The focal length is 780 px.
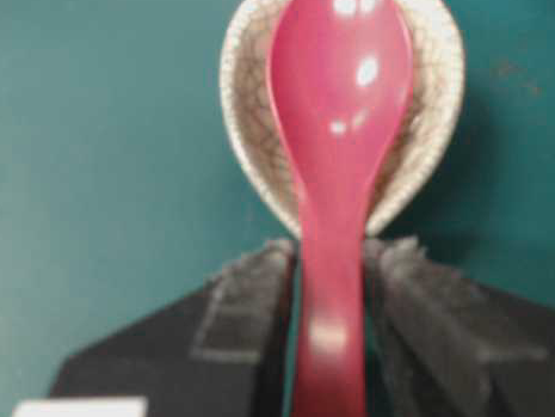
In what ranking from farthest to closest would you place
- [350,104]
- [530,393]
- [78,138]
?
1. [78,138]
2. [350,104]
3. [530,393]

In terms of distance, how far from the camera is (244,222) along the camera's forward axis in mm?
209

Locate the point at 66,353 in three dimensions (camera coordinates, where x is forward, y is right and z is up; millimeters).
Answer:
(191, -52, -36)

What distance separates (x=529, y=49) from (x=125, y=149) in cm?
12.5

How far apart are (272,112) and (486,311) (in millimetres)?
118

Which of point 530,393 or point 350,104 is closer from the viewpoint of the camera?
point 530,393

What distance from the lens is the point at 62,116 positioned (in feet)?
0.74

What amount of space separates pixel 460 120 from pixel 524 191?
2.8 centimetres

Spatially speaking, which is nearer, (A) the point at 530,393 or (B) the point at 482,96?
(A) the point at 530,393

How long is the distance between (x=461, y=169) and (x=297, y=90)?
2.08 inches

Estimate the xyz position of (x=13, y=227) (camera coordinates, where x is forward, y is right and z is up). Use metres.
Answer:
(0.209, -0.071, -0.005)

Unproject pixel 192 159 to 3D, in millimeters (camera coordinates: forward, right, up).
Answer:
(219, -24, 14)

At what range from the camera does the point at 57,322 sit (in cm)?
19.5

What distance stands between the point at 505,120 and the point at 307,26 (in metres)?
0.07

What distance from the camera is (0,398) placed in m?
0.18

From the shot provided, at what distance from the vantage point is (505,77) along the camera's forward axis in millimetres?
233

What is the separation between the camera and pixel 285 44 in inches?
8.01

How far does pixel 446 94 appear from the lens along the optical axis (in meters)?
0.20

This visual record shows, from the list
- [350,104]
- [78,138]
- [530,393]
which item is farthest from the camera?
[78,138]

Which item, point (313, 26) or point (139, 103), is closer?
point (313, 26)

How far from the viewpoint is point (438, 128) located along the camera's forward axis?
0.642ft

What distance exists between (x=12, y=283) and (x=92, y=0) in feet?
0.33

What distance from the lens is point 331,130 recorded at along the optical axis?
194mm
